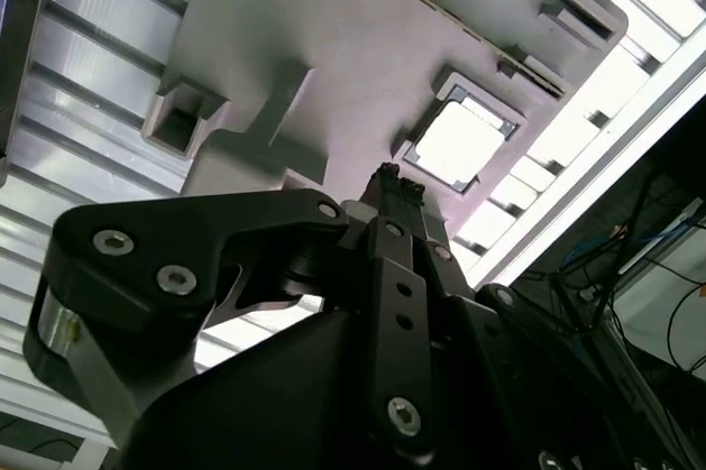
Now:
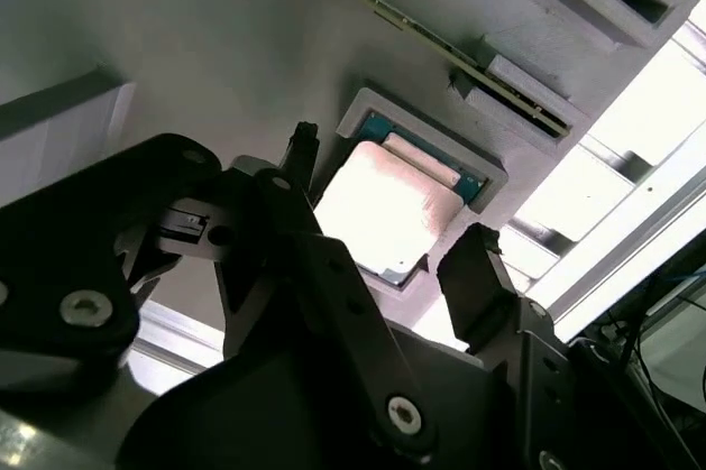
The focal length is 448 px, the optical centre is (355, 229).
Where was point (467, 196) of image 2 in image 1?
[506, 135]
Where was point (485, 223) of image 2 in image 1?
[513, 153]
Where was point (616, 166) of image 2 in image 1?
[589, 119]
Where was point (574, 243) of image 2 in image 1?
[564, 168]
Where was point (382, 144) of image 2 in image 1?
[461, 103]
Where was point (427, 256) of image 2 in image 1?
[478, 173]
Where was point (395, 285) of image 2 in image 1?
[459, 192]
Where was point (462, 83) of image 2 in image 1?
[505, 69]
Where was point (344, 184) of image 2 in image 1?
[438, 127]
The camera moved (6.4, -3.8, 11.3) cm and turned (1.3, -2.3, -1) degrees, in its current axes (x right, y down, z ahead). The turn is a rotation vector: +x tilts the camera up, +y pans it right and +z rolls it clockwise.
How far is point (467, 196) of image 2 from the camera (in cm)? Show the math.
In image 1: (506, 135)
Lens distortion: small
Without the rotation = (506, 135) rotated by (-1.3, 2.3, 1) degrees = (527, 147)
Shift in x = 527 − 467 = 60 px
Pixels from centre = 527 − 355 = 172 px
Depth = (focal length × move right − pixels from centre × move ahead) ÷ shift = (448 × 6.4 − 172 × 11.3) ÷ 60 = (2867.2 − 1943.6) ÷ 60 = 923.6 ÷ 60 = 15.4 cm
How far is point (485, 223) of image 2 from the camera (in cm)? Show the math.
In image 1: (513, 153)
Lens distortion: small
Without the rotation = (513, 153) rotated by (-1.3, 2.3, 1) degrees = (534, 165)
Shift in y = 165 − 223 = -58 px
Pixels from centre = 165 − 229 = -64 px
Depth = (focal length × move down − pixels from centre × move ahead) ÷ shift = (448 × (-3.8) − (-64) × 11.3) ÷ (-58) = (-1702.4 − (-723.2)) ÷ (-58) = -979.2 ÷ (-58) = 16.9 cm
